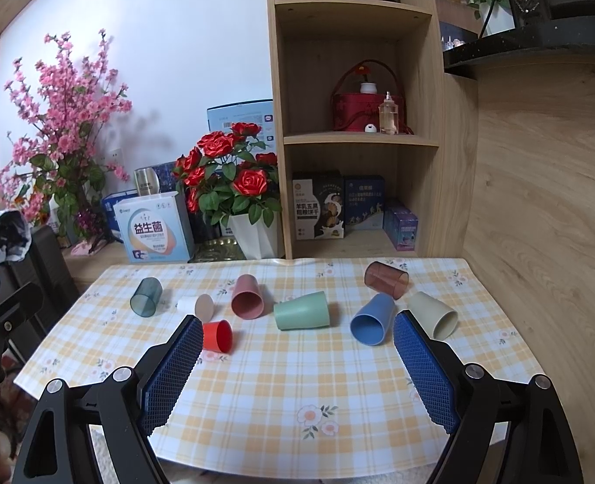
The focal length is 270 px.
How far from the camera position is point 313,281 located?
683 millimetres

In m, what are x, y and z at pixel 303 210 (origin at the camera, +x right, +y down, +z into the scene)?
(0.019, -0.106, 0.905)

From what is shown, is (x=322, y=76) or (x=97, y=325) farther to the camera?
(x=322, y=76)

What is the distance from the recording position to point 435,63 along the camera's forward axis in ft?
1.675

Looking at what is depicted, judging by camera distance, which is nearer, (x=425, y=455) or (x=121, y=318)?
(x=425, y=455)

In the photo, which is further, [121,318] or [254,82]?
[254,82]

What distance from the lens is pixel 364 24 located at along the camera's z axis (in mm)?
582

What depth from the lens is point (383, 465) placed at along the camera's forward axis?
0.256 metres

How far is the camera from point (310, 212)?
0.909 meters

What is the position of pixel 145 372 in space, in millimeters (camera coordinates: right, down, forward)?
(-50, 43, 71)

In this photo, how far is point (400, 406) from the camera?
13.45 inches

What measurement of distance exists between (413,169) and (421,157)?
0.074m

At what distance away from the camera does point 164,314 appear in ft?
1.888

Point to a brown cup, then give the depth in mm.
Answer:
(386, 280), 586 mm

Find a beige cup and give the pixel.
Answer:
(433, 315)

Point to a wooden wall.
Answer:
(561,220)

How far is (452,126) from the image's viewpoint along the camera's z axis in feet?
1.866

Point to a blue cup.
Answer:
[373,320]

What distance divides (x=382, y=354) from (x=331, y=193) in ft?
1.864

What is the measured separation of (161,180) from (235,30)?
63.7 cm

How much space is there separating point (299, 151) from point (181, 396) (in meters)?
0.861
